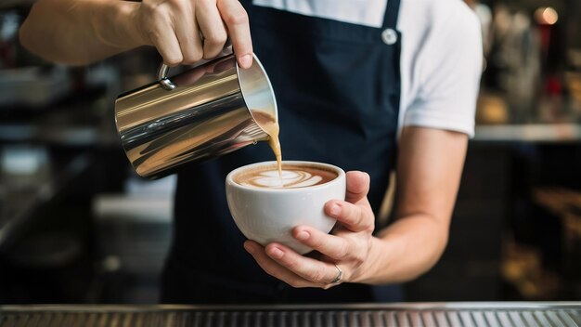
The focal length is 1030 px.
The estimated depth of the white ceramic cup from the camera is 77.8 cm.
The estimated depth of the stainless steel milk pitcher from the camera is 86.0 cm.
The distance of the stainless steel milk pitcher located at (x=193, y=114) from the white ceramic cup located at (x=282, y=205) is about 13.3 cm.
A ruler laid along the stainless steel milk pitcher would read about 13.4 cm.
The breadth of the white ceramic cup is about 8.8 cm.
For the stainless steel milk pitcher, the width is 8.5 cm.
